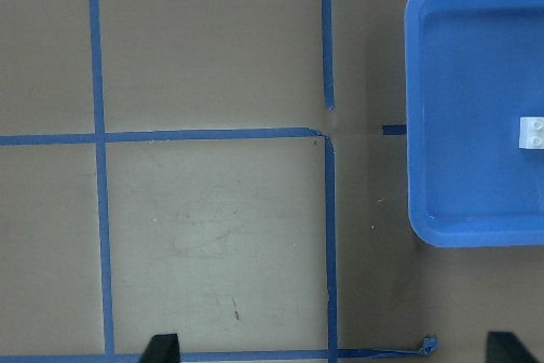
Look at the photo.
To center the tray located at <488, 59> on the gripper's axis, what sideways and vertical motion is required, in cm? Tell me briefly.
You'd move 18.4 centimetres to the right and 11.8 centimetres up.
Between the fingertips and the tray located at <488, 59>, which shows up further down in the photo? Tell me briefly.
In the photo, the fingertips appear further down.
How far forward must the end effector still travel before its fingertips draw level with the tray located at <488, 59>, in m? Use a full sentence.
For the fingertips to be even with the tray located at <488, 59>, the arm must advance 0.377 metres.
